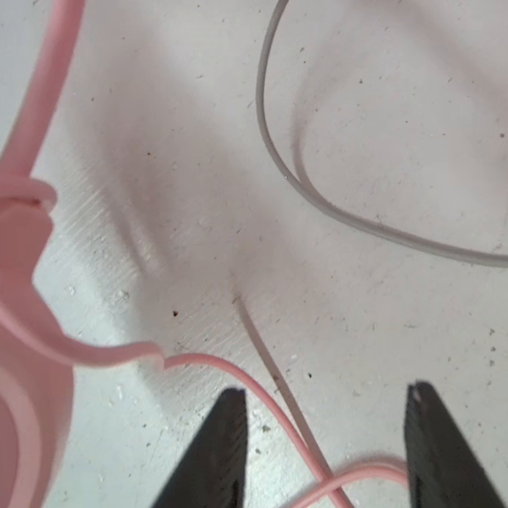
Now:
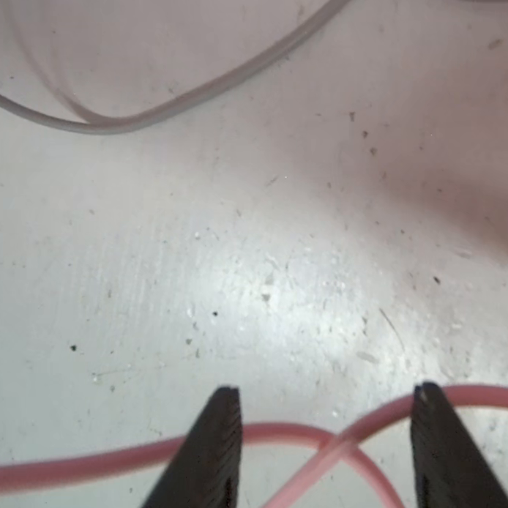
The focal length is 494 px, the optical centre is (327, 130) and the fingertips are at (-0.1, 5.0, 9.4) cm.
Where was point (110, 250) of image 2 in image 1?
[256, 273]
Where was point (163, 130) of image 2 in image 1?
[354, 234]
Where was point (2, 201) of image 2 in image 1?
[190, 174]
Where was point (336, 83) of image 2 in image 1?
[494, 305]
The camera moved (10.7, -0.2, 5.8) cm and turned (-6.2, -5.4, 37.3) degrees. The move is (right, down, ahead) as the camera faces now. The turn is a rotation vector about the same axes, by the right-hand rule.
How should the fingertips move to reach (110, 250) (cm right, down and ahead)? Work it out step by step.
In image 1: (256, 273)
Lens distortion: small
Corrected for the turn = (256, 273) rotated by (6.2, 5.4, -37.3) degrees = (383, 219)
Shift in x = 383 - 110 = 273 px
Pixels from centre = 383 - 327 = 56 px
Depth = (focal length * move right - pixels from centre * move ahead) / shift = (494 * 10.7 - 56 * 5.8) / 273 = (5285.8 - 324.8) / 273 = 4961 / 273 = 18.2 cm
Right of the camera ~ -8.0 cm
Down from the camera ~ 4.1 cm
From the fingertips = (right, down, depth) - fingertips = (-8.0, 4.1, 18.2) - (-0.1, 5.0, 9.4) = (-7.9, -0.9, 8.8) cm
Is that point where the fingertips would close? no
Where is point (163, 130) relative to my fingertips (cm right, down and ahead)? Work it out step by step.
In image 1: (354, 234)
Lens distortion: small
Corrected for the turn = (354, 234) rotated by (6.2, 5.4, -37.3) degrees = (438, 132)
Shift in x = 438 - 163 = 275 px
Pixels from centre = 438 - 327 = 111 px
Depth = (focal length * move right - pixels from centre * move ahead) / shift = (494 * 10.7 - 111 * 5.8) / 275 = (5285.8 - 643.8) / 275 = 4642 / 275 = 16.9 cm
Right of the camera = (x - centre x) * depth / focal length = (163 - 327) * 16.9 / 494 = -5.6 cm
Down from the camera = (y - centre y) * depth / focal length = (130 - 130) * 16.9 / 494 = 0.0 cm
From the fingertips = (right, down, depth) - fingertips = (-5.6, 0.0, 16.9) - (-0.1, 5.0, 9.4) = (-5.5, -5.0, 7.5) cm
Is that point where the fingertips would close? no
